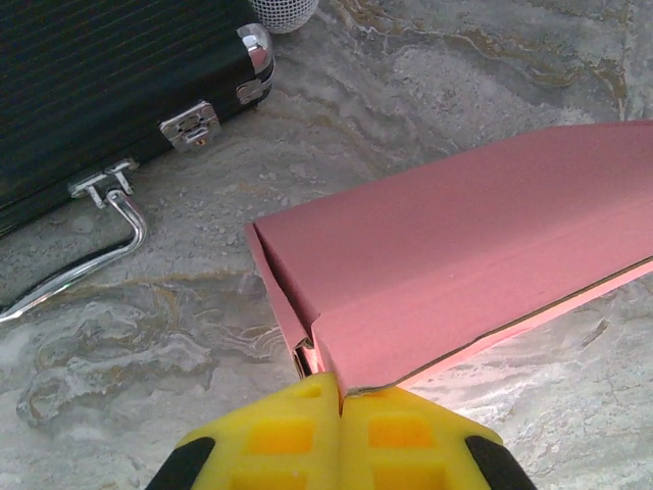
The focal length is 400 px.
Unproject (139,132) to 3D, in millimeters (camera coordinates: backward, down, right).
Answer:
(-182, -52, -88)

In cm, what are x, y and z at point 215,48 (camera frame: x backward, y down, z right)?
(-17.5, -8.7, -5.1)

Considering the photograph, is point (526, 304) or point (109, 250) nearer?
point (526, 304)

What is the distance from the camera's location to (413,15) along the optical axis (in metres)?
0.26

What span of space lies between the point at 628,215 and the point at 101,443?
26.5 cm

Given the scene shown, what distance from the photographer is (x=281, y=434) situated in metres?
0.07

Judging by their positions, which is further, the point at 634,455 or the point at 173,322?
the point at 634,455

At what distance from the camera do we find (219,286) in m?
0.23

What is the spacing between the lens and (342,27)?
0.25 meters

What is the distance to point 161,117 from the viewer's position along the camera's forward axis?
181 mm

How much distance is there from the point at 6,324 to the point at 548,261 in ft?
0.86

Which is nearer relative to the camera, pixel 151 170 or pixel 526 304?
pixel 526 304

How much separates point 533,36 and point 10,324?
367 millimetres

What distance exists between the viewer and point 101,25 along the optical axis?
16.9cm

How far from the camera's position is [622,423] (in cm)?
26.2

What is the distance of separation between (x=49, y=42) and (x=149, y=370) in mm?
167

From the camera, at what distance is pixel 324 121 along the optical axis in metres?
0.25
